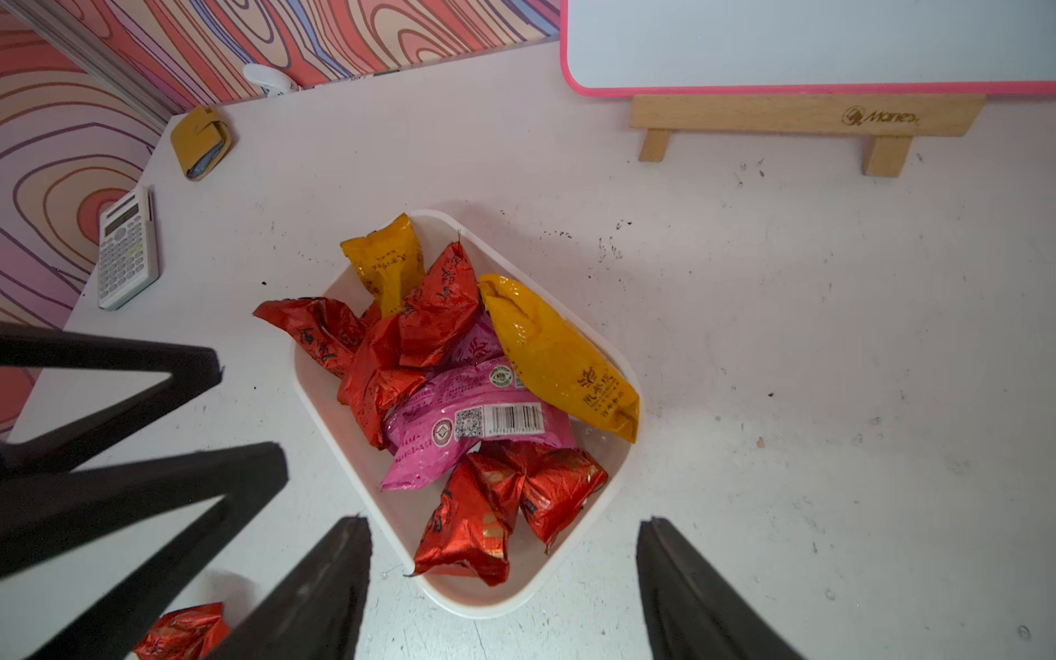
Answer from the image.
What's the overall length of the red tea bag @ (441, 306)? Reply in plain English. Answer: around 79 mm
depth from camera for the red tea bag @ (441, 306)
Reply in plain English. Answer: Estimated at 262 mm.
